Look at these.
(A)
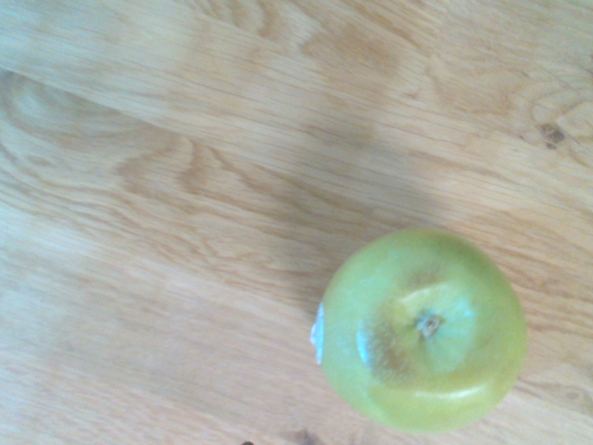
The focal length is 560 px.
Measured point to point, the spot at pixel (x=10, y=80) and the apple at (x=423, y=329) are 18.9 cm apart.
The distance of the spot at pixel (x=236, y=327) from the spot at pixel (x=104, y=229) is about 6.9 cm.
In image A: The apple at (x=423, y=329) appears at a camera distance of 17.0 cm.
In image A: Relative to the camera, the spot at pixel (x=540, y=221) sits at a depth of 25.6 cm.
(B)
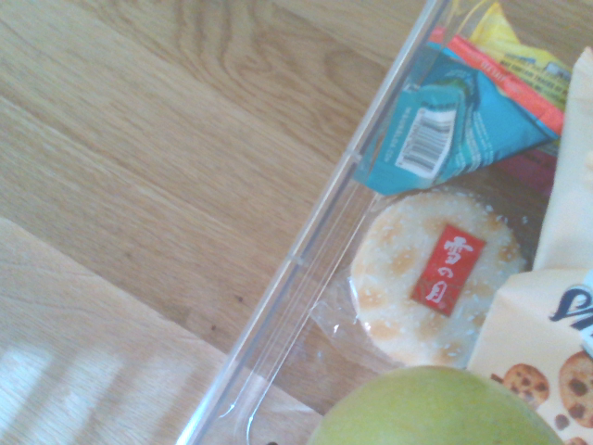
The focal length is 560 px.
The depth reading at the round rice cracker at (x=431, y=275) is 22.7 cm.
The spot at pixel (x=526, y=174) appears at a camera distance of 24.0 cm.
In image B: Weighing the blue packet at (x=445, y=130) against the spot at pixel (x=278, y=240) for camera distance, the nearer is the blue packet at (x=445, y=130).
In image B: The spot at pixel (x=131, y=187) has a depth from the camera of 25.5 cm.
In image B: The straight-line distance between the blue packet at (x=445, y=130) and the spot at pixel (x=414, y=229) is 5.1 cm.
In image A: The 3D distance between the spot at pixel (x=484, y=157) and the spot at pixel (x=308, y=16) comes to 10.0 cm.
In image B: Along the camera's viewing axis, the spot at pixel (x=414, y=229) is 22.9 cm out.
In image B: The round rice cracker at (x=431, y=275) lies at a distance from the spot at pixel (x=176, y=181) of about 11.9 cm.
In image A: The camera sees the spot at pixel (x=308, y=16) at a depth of 24.6 cm.
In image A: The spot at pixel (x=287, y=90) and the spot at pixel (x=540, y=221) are 12.8 cm apart.
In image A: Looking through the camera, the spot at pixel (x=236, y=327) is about 24.2 cm away.
